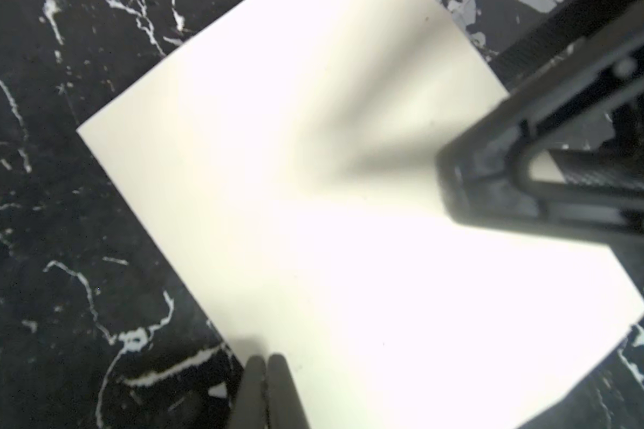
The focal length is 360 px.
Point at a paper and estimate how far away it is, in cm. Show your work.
Location: (266, 147)
Endpoints: (221, 18), (518, 425)
Size in pixels = sqrt((518 - 221)**2 + (425 - 18)**2) = 504 px
Physical size ~ 15.5 cm
Distance = focal length * physical size / size in pixels = 360 * 15.5 / 504 = 11.1 cm
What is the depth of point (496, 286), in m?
0.12
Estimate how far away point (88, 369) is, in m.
0.09
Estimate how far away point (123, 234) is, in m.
0.10
